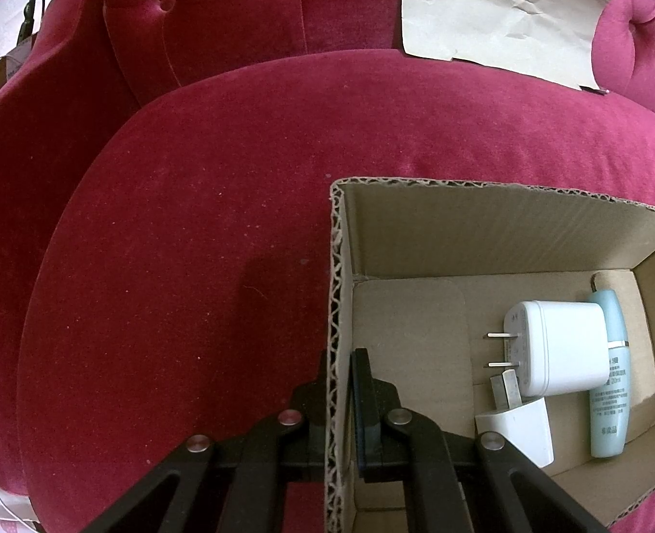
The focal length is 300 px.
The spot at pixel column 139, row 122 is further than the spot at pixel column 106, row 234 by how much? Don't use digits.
Ninety-four millimetres.
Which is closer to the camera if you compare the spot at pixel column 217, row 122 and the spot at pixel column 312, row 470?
The spot at pixel column 312, row 470.
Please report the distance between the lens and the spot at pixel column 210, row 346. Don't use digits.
One hundred forty-two millimetres.
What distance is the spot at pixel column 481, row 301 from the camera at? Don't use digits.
One hundred thirty-four millimetres.
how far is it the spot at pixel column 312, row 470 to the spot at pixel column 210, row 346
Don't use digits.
One hundred millimetres.
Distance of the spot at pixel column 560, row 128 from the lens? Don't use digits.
One hundred ninety-five millimetres.
